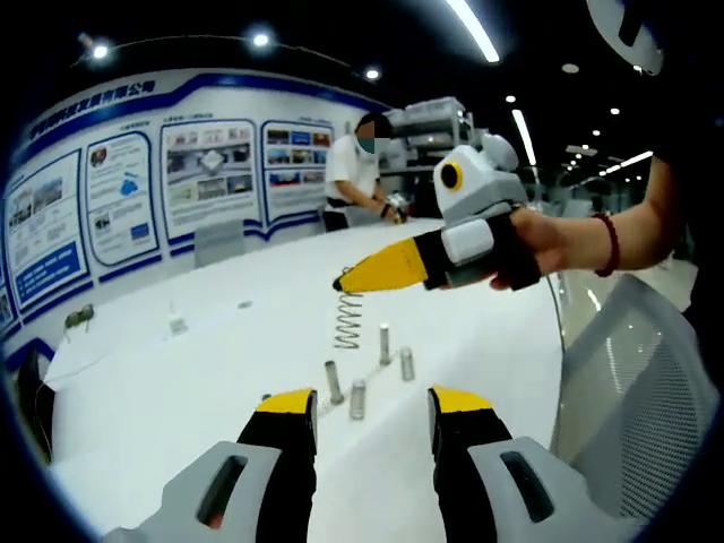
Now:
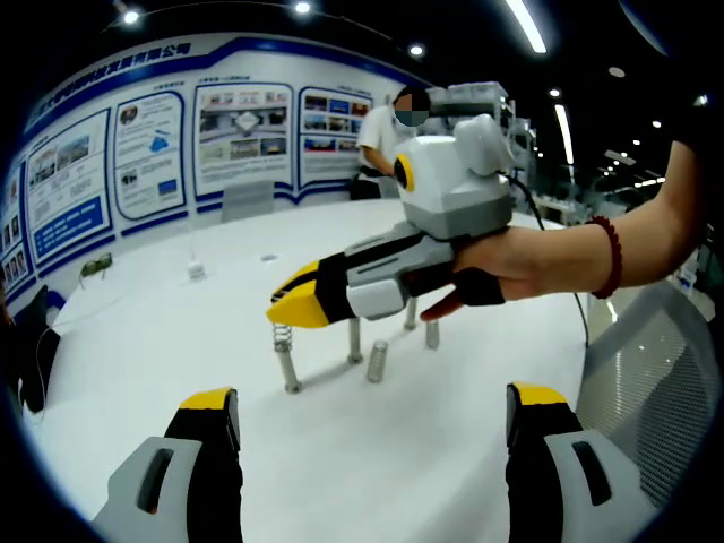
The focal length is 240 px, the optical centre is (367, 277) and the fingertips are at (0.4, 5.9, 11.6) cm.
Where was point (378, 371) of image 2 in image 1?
[360, 409]
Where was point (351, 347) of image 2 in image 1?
[331, 390]
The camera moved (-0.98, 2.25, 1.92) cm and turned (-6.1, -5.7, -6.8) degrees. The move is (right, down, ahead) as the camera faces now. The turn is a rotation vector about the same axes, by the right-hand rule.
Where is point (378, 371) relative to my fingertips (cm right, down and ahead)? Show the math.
Same point in image 1: (360, 409)
Lens distortion: too large to triangulate
Depth by eye ≈ 22.6 cm
Right of the camera ≈ 1.1 cm
Down from the camera ≈ 9.4 cm
Offset = (right, down, depth) - fingertips = (1.1, 9.4, 22.6) - (0.4, 5.9, 11.6) = (0.7, 3.5, 11.0) cm
Between the fingers? no
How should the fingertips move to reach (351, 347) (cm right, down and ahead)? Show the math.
Same point in image 1: (331, 390)
Lens distortion: small
Without the rotation = (331, 390) rotated by (6.1, 5.7, 6.8) degrees = (345, 356)
Parallax in y = 356 - 347 = 9 px, too small to triangulate
Depth by eye ≈ 23.7 cm
Right of the camera ≈ -1.7 cm
Down from the camera ≈ 7.2 cm
Offset = (right, down, depth) - fingertips = (-1.7, 7.2, 23.7) - (0.4, 5.9, 11.6) = (-2.1, 1.3, 12.1) cm
Between the fingers? no
